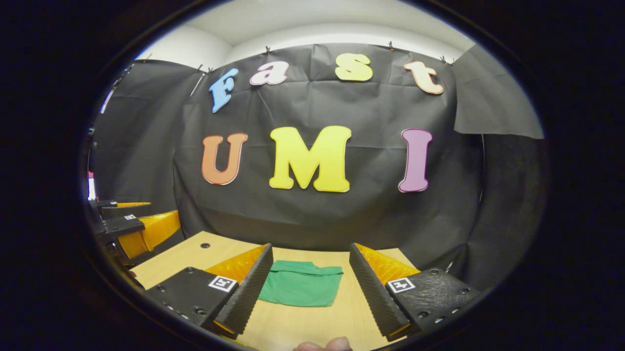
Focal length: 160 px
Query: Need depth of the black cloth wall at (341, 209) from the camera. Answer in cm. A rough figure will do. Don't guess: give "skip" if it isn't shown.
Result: around 64cm
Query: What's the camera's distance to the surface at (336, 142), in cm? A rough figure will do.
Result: around 63cm
